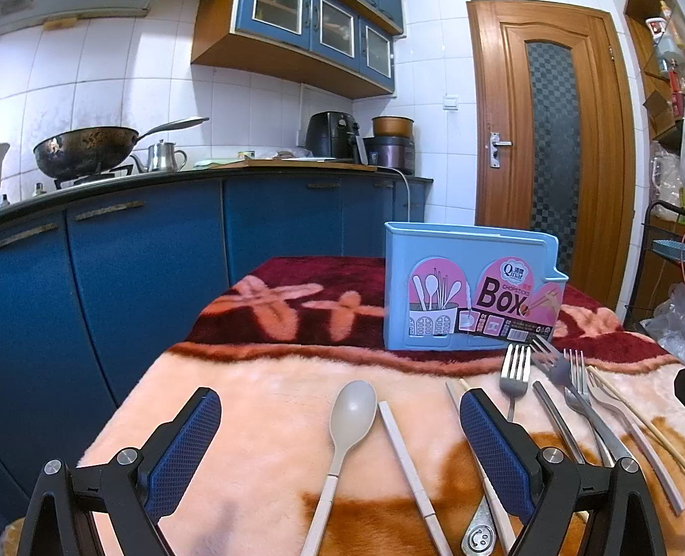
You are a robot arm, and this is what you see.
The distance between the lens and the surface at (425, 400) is 19.4 cm.
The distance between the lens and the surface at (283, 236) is 86.8 cm.
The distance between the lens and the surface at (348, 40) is 116.5 cm.
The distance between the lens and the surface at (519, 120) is 116.6 cm.
